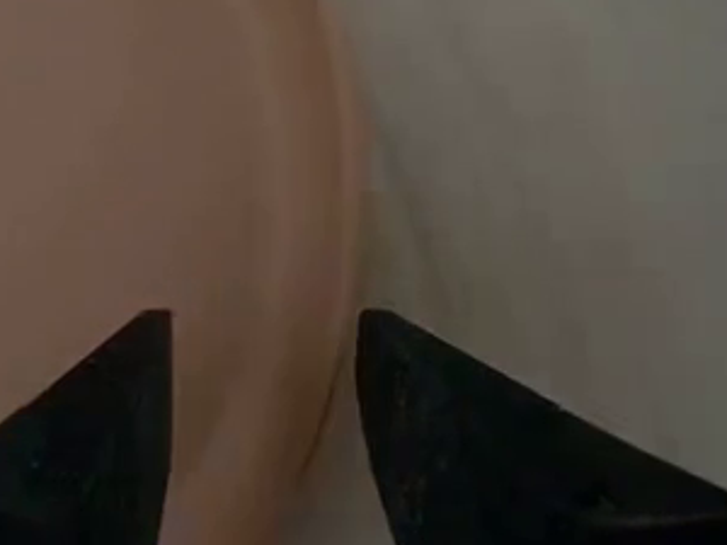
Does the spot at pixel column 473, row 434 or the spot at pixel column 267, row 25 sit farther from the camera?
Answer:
the spot at pixel column 267, row 25
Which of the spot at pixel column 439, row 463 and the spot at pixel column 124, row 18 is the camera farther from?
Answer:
the spot at pixel column 124, row 18
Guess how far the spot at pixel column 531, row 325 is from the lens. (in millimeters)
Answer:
120 millimeters
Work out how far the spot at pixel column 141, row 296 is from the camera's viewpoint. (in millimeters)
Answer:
119 millimeters
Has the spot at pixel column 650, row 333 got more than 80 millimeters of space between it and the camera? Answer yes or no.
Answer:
yes
